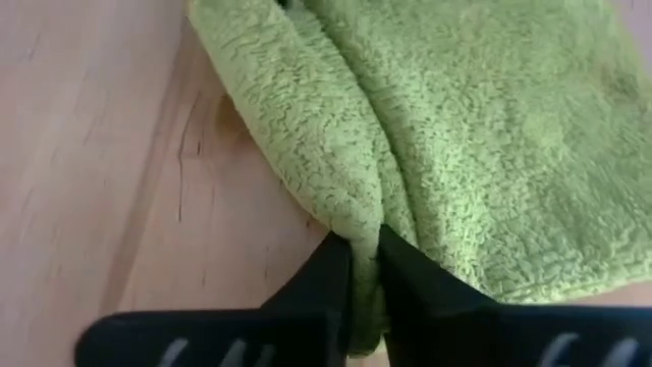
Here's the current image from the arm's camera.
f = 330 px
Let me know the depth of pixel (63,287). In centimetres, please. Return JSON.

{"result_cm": 9.6}

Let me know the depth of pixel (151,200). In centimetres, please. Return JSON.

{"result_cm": 10.4}

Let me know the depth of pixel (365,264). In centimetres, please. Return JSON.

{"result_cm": 9.1}

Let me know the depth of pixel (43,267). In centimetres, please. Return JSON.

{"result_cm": 9.6}

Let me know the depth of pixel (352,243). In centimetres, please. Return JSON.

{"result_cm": 9.2}

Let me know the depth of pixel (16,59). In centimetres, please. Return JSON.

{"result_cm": 10.9}

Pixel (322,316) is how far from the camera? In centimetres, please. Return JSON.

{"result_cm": 3.6}

